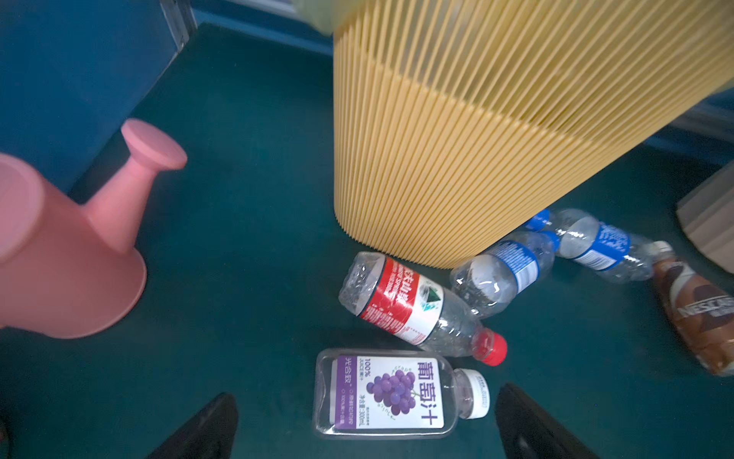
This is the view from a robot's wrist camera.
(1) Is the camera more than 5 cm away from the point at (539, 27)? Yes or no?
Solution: Yes.
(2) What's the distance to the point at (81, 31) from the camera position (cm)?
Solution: 31.0 cm.
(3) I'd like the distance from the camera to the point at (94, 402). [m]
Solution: 0.216 m.
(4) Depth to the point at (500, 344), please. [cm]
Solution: 26.0 cm.
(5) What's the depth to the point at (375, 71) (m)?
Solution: 0.150 m.
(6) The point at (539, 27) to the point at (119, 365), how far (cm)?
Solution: 36.3 cm.
